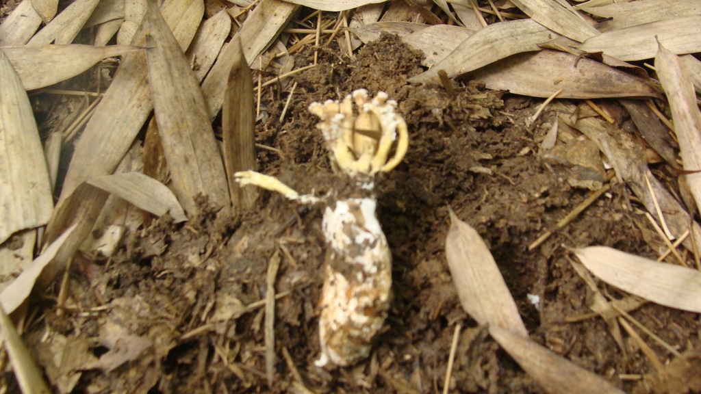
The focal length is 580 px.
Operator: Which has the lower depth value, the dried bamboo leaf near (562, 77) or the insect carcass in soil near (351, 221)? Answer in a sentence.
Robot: Of the insect carcass in soil near (351, 221) and the dried bamboo leaf near (562, 77), the one nearer the lens is the insect carcass in soil.
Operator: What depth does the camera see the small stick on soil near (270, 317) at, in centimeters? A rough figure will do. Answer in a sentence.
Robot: In this image, the depth of the small stick on soil near (270, 317) is roughly 12 cm.
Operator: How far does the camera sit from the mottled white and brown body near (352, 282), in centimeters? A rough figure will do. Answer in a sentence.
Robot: Looking through the camera, the mottled white and brown body near (352, 282) is about 12 cm away.
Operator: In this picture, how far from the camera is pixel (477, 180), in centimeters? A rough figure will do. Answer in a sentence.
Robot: The camera's distance to pixel (477, 180) comes out to 14 cm.
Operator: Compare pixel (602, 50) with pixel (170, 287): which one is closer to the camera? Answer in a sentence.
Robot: Between pixel (602, 50) and pixel (170, 287), the lens is nearest to pixel (170, 287).
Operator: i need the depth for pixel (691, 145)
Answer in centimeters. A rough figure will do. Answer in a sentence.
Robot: The camera sees pixel (691, 145) at a depth of 14 cm.
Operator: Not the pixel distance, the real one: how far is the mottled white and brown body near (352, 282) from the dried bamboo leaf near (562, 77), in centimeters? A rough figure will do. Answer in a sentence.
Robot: The Euclidean distance from the mottled white and brown body near (352, 282) to the dried bamboo leaf near (562, 77) measures 9 cm.
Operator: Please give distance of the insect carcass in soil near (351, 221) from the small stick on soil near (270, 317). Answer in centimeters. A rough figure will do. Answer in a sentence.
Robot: The vector from the insect carcass in soil near (351, 221) to the small stick on soil near (270, 317) has a length of 3 cm.
